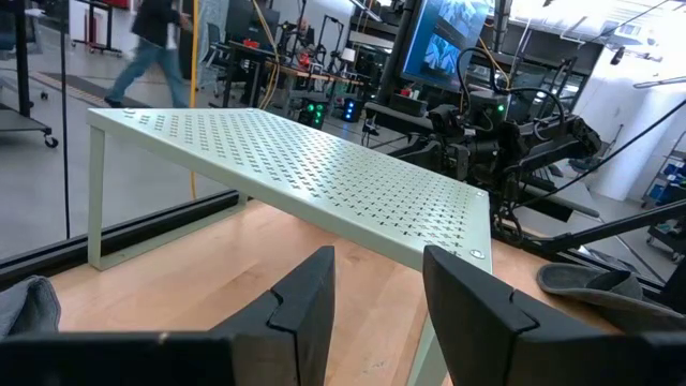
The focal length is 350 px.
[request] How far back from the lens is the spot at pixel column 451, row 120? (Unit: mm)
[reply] About 611 mm from the camera.
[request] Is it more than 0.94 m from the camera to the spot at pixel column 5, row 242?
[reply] yes
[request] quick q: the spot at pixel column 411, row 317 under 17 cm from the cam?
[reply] no
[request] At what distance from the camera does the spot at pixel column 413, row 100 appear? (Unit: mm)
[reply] 1164 mm, roughly.
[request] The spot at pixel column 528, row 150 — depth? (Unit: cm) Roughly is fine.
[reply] The spot at pixel column 528, row 150 sits about 66 cm away.
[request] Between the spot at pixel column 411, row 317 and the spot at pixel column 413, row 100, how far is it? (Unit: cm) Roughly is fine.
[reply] approx 91 cm
